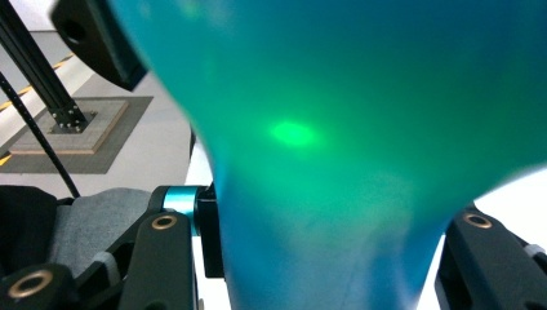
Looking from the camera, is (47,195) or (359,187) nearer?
(359,187)

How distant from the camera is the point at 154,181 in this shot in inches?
44.22

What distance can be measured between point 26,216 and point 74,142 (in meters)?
1.209

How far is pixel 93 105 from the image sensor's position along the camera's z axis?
149.9 centimetres

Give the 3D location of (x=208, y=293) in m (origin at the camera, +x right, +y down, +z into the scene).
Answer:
(-0.048, 0.103, 0.206)

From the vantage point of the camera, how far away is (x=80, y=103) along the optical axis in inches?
59.23

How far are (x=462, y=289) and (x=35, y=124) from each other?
0.522 metres

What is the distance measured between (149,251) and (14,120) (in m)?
1.921

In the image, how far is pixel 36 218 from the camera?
0.288m

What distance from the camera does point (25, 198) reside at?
11.88 inches

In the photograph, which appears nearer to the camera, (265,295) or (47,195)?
(265,295)

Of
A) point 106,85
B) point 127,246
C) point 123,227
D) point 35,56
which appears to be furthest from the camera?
point 106,85

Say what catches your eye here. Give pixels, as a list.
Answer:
- bottle (360,129)

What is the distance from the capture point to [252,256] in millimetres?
64

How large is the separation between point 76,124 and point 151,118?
340 mm

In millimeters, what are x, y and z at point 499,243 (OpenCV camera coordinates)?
(50, 20, 62)

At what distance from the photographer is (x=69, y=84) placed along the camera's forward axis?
5.456 ft

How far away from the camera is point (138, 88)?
166.1 centimetres
